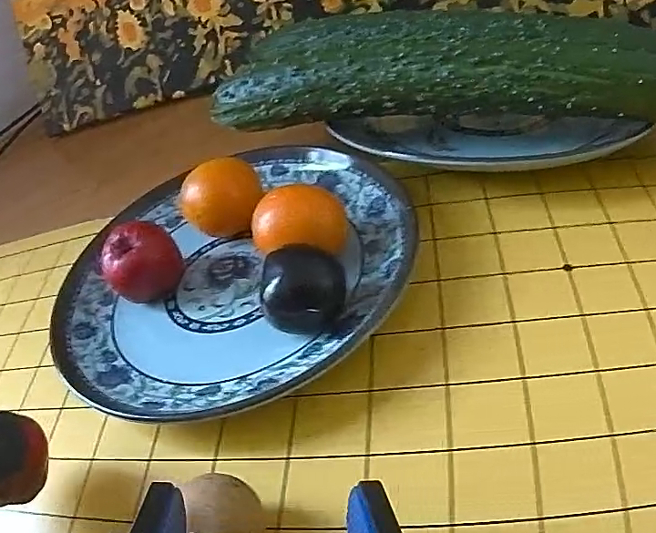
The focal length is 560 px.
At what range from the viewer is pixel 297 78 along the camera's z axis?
242mm

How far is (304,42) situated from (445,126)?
85 millimetres

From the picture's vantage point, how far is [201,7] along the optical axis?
0.370 m

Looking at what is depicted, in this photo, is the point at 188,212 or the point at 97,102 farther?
the point at 97,102

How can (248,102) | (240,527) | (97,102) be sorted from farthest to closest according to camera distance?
(97,102) → (248,102) → (240,527)

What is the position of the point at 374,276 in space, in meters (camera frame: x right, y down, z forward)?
(0.016, 0.003, 0.196)

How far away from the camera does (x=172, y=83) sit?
1.300 feet

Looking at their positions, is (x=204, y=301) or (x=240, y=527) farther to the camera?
(x=204, y=301)

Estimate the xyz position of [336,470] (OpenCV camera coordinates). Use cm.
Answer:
(0.3, 5.8, 15.1)

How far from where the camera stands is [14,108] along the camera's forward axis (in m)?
0.484

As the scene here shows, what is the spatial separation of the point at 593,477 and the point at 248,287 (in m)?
0.139

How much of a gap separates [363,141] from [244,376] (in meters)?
0.122

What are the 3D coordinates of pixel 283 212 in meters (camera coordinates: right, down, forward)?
(-0.015, -0.019, 0.196)

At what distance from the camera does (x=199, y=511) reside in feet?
0.412

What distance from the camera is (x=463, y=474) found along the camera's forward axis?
14.2cm

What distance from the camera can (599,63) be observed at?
0.634 ft

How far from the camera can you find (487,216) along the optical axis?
0.218m

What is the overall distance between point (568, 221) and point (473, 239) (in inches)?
1.56

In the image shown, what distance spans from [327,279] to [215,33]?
276 mm

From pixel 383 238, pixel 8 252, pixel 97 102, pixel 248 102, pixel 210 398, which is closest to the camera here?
pixel 210 398

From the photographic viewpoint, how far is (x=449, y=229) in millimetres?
217

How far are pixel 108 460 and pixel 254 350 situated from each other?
6.3 centimetres

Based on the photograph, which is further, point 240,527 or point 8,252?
point 8,252
